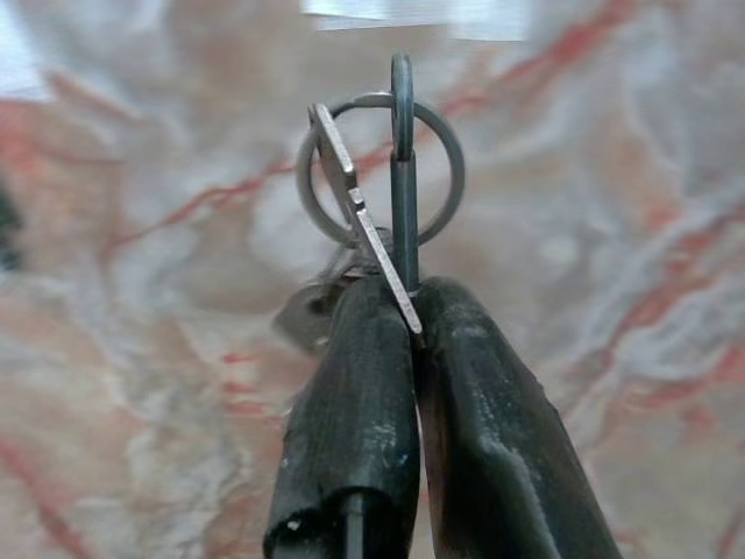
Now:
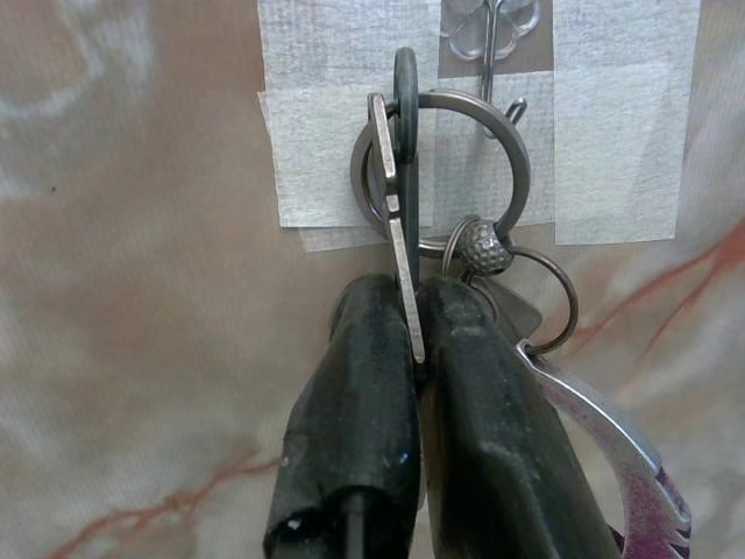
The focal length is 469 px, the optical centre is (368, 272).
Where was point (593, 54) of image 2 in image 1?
out of view
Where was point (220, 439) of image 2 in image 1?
[267, 148]
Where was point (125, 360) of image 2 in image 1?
[222, 89]
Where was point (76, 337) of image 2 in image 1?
[199, 71]
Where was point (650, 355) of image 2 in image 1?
[515, 121]
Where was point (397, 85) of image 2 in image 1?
moved
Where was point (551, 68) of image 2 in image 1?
out of view
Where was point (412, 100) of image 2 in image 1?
moved
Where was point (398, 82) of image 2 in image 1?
moved
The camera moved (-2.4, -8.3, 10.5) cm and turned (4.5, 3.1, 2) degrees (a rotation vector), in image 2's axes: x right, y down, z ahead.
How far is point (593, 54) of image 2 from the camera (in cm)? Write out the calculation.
Match in image 1: out of view, so can't triangulate
Estimated depth ≈ 9.5 cm
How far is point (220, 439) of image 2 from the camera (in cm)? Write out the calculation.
Match in image 1: (267, 148)
Lens distortion: small
Without the rotation = (267, 148) rotated by (-4.5, -3.1, -2) degrees = (238, 189)
Shift in y = 189 - 439 = -250 px
Pixels from centre = 189 - 272 = -83 px
Depth = (focal length * move down - pixels from centre * move ahead) / shift = (469 * (-8.3) - (-83) * 10.5) / (-250) = (-3892.7 - (-871.5)) / (-250) = -3021.2 / (-250) = 12.1 cm
